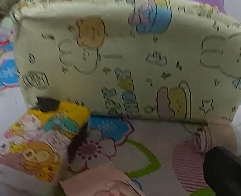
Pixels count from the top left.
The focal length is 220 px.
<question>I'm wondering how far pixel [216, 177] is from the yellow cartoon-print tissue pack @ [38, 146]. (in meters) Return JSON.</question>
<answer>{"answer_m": 0.100}</answer>
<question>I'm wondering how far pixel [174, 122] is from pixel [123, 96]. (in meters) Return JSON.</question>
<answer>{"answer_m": 0.056}</answer>
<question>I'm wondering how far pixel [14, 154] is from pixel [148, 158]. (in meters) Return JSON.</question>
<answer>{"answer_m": 0.094}</answer>
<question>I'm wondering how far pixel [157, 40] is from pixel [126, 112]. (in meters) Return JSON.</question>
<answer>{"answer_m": 0.067}</answer>
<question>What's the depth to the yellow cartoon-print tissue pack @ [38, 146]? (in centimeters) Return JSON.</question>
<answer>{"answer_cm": 12.2}</answer>
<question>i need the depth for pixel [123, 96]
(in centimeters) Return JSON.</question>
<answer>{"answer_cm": 17.3}</answer>
